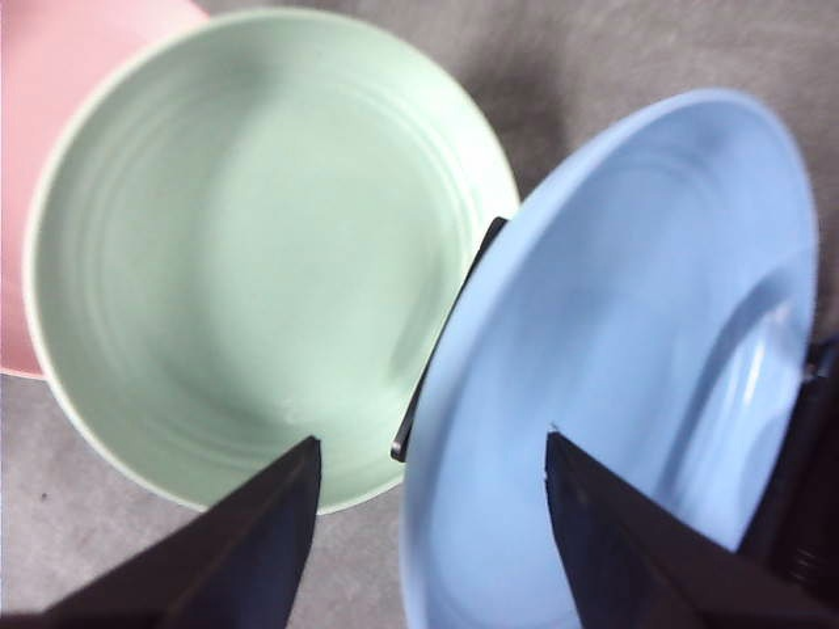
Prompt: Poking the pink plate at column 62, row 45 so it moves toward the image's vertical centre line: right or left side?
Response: left

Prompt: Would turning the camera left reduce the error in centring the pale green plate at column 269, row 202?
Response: yes

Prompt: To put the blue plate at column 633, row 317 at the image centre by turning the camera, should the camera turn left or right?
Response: right

